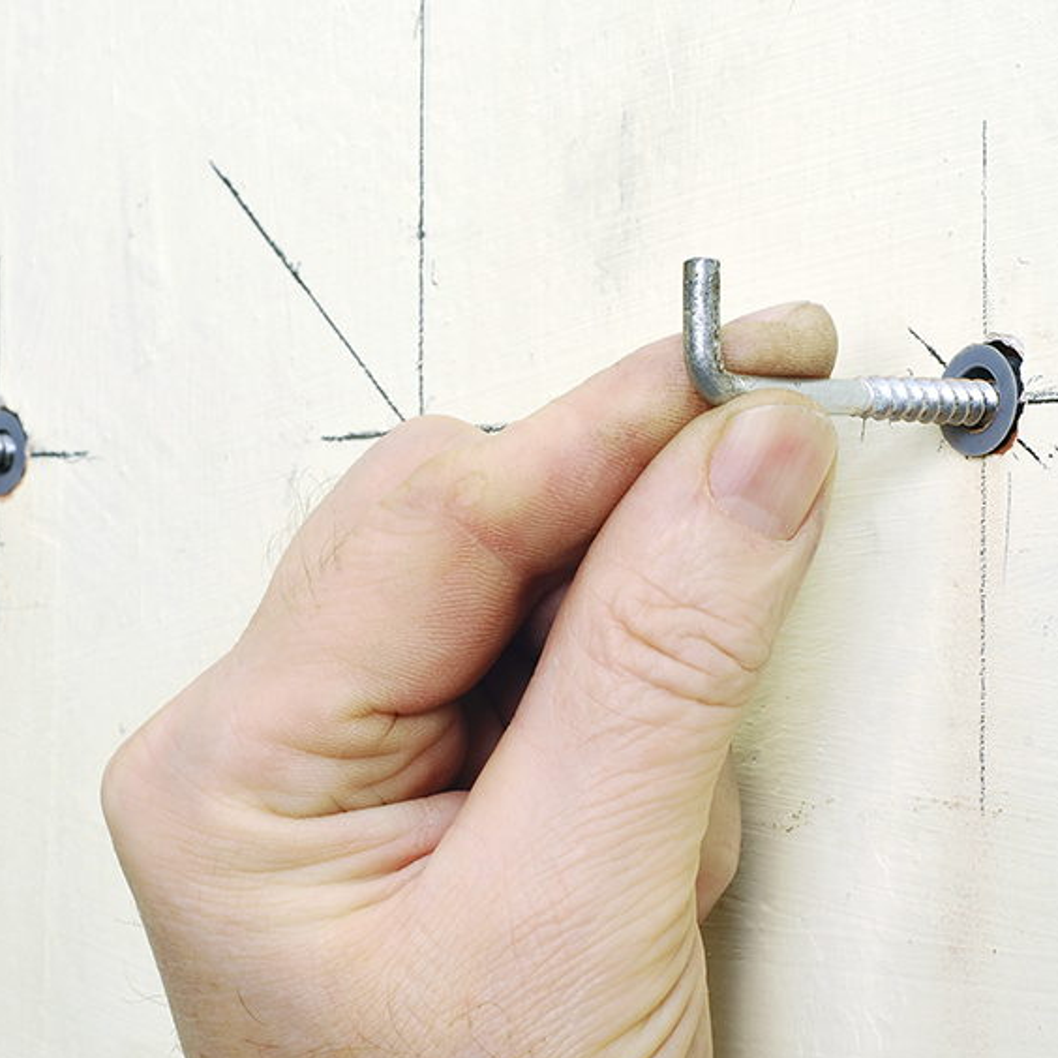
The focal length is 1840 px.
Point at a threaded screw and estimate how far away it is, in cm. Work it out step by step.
Position in the image: (873, 396)
Edges: (685, 332), (1015, 419)
Apparent span = √((1015 - 685)² + (419 - 332)²) = 341 px
True span ≈ 5.4 cm
Depth = focal length · true span / apparent span = 1840 · 5.4 / 341 = 29.1 cm
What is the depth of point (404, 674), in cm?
29.9
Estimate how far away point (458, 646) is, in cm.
30.2
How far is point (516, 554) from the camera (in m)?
0.300
